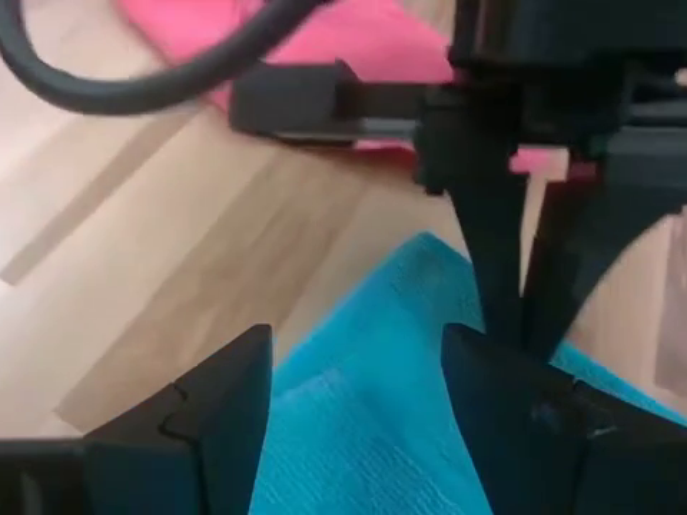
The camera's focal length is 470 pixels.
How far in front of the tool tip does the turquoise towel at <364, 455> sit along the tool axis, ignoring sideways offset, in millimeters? 20 mm
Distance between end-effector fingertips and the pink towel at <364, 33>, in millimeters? 202 mm
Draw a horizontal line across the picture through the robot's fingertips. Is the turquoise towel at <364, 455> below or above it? Below
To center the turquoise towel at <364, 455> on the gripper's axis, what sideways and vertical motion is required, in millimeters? Right 5 mm, down 54 mm
